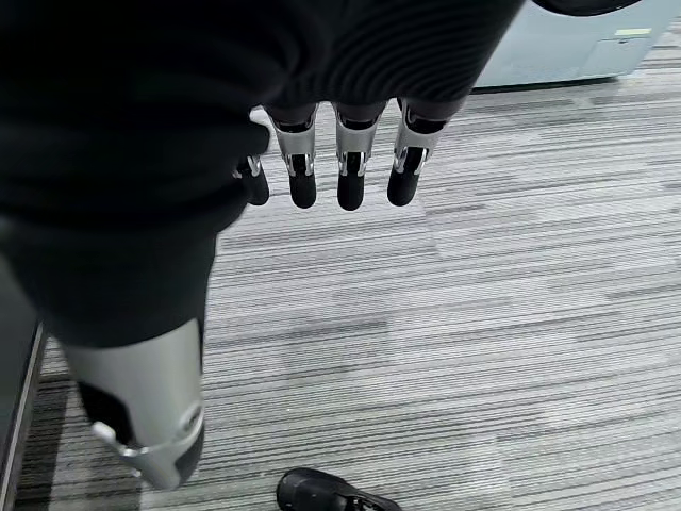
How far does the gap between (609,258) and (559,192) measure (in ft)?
0.54

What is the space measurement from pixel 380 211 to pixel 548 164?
0.39 metres

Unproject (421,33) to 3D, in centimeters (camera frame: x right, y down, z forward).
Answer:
(1.9, -4.5, 6.3)

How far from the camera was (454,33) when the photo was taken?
64 mm

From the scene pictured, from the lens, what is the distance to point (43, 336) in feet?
1.19

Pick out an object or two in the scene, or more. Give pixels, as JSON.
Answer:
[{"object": "striped floor", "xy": [511, 320]}]

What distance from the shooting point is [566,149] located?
757 mm

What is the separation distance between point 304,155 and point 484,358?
53.5 centimetres

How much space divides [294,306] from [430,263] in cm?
27.6

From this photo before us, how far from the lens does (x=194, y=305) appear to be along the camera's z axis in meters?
0.07

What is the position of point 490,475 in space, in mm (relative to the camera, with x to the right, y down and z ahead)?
(245, 301, 492)

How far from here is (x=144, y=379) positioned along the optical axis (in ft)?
0.20

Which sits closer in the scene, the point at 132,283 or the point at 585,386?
the point at 132,283

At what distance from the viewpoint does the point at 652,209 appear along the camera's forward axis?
683mm

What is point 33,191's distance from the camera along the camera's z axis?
0.04 metres

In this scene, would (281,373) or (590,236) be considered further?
(590,236)

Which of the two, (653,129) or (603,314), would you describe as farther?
(653,129)

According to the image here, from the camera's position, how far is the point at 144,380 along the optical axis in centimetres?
6.2
